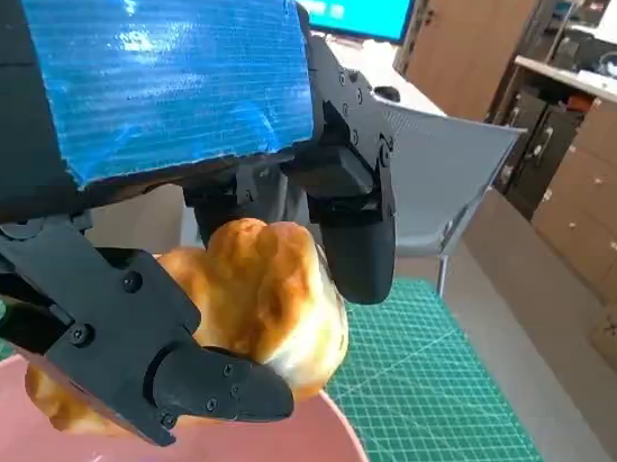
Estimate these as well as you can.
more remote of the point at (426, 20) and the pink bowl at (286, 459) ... The point at (426, 20).
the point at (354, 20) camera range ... 1.15m.
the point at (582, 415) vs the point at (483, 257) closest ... The point at (582, 415).
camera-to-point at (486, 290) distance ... 1.87m.
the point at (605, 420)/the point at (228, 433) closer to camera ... The point at (228, 433).
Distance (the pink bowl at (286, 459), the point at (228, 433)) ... 0.04m.
